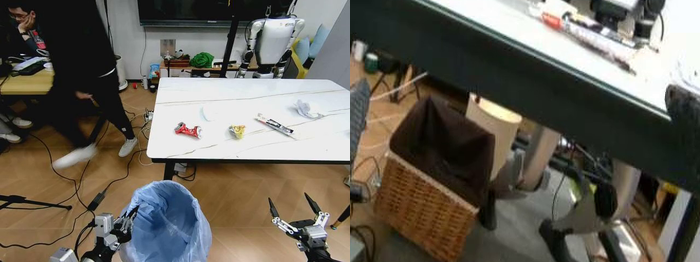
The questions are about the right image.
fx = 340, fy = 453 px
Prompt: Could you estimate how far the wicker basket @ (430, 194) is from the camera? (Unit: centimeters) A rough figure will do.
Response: 101

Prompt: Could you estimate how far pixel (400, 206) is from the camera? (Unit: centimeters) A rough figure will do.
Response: 102

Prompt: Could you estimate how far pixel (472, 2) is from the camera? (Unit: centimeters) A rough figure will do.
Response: 35

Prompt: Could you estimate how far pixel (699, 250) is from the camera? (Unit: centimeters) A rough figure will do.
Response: 190

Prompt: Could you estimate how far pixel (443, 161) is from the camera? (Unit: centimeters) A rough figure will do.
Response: 137

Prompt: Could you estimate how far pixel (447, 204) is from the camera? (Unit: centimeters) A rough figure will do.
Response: 102

